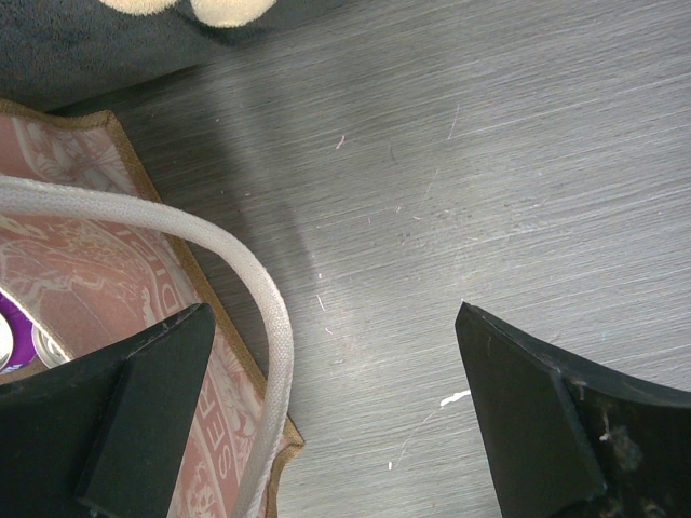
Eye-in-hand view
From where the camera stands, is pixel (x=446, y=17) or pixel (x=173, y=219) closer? pixel (x=173, y=219)
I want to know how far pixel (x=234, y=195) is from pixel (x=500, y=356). about 28.9 centimeters
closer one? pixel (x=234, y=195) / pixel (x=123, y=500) pixel (x=123, y=500)
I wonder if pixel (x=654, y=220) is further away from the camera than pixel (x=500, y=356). yes
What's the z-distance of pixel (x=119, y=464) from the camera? about 9.0 centimeters
